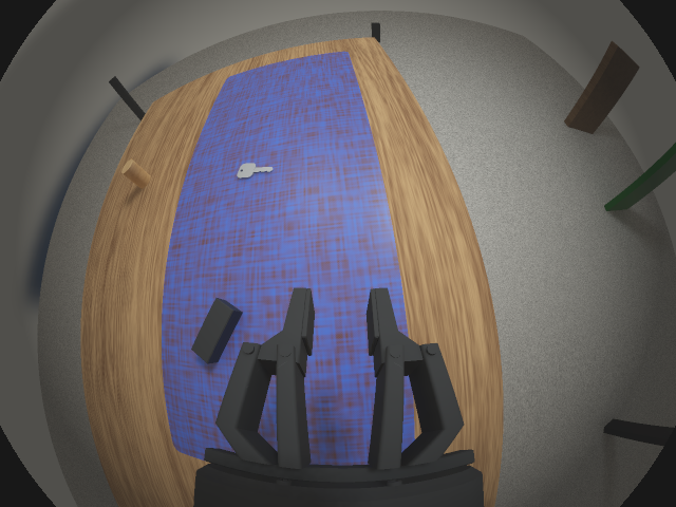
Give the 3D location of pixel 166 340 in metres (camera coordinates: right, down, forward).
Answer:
(-0.202, 0.103, 0.213)

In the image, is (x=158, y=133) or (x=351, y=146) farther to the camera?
(x=158, y=133)

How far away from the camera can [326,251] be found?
0.751 ft

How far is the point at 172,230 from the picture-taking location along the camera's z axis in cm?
26.1

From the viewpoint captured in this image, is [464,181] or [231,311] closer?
[231,311]

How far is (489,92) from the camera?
1473mm

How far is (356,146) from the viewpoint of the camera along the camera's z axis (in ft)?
0.886

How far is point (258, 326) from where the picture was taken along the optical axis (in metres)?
0.211

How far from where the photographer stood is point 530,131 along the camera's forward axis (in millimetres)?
1293

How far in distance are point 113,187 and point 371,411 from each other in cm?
60.3

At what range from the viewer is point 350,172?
257mm

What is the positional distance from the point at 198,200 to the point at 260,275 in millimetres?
149

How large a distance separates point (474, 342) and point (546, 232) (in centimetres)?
142.3

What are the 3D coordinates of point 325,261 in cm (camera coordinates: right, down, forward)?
(-1.2, 0.8, 22.6)

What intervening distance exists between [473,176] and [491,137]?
0.473 meters

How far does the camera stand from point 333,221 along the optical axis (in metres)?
0.239

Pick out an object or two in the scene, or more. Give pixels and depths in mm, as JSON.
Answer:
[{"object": "cylinder", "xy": [135, 173], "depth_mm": 274}, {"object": "block", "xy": [217, 331], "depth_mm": 192}, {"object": "key", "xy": [251, 170], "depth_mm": 271}]

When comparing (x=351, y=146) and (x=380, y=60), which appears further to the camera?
(x=380, y=60)
